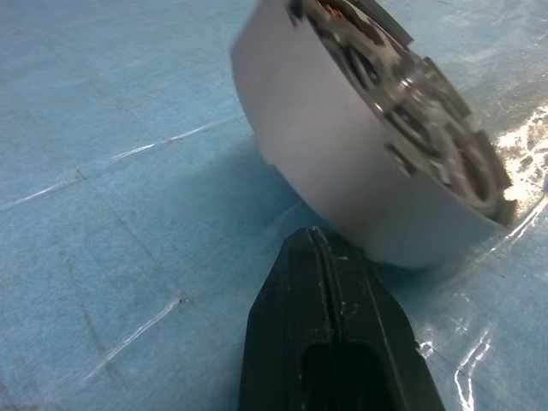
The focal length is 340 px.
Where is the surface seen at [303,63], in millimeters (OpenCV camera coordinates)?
(6, -30, 69)

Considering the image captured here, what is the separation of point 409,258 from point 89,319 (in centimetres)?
8.8

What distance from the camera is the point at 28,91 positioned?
16.9 centimetres

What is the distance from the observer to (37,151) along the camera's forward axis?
138 mm

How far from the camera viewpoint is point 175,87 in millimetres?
175

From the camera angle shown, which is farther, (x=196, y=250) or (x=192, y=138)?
(x=192, y=138)

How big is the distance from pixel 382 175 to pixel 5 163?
14.5cm

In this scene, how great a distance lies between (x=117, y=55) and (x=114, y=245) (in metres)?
0.146

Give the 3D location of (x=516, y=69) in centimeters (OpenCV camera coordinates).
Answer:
(16.4, -9.4, 22.3)

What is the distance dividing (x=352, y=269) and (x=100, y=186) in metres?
0.100

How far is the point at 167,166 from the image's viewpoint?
0.135m

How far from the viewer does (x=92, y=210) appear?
0.118 metres

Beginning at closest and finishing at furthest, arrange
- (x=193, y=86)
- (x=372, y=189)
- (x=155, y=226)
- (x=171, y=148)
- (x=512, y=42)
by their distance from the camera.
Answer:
(x=372, y=189) < (x=155, y=226) < (x=171, y=148) < (x=193, y=86) < (x=512, y=42)

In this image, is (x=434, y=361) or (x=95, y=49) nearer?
(x=434, y=361)

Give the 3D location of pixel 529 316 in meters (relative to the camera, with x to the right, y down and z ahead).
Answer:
(0.079, 0.033, 0.103)

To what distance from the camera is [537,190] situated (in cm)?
14.3

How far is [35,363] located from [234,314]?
0.051 m

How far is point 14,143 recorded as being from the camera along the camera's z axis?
0.141 m

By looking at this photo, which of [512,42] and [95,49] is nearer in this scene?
[95,49]

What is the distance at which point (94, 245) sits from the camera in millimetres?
108

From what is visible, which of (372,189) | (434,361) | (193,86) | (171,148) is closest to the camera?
(372,189)

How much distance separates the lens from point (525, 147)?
0.163m

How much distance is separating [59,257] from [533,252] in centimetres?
16.2
